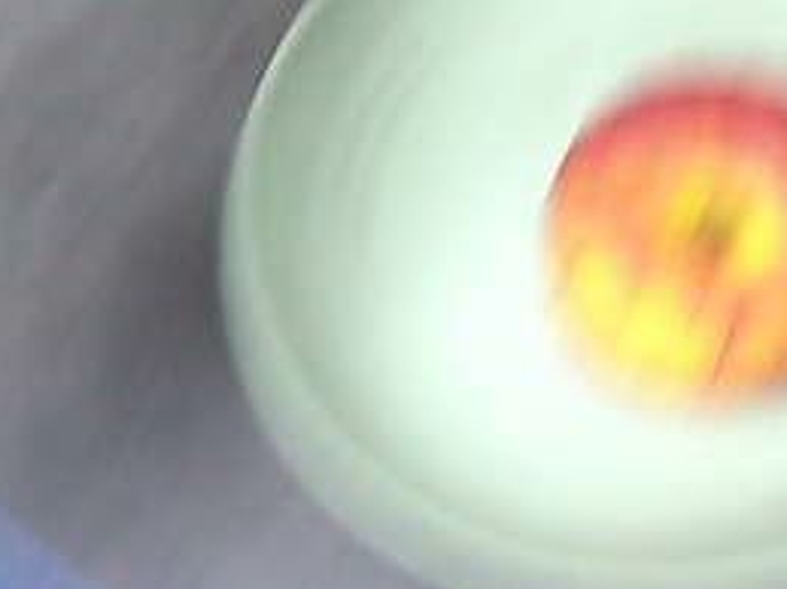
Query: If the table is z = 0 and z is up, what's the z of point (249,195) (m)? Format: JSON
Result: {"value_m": 0.016}
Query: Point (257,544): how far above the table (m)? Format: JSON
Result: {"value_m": 0.000}
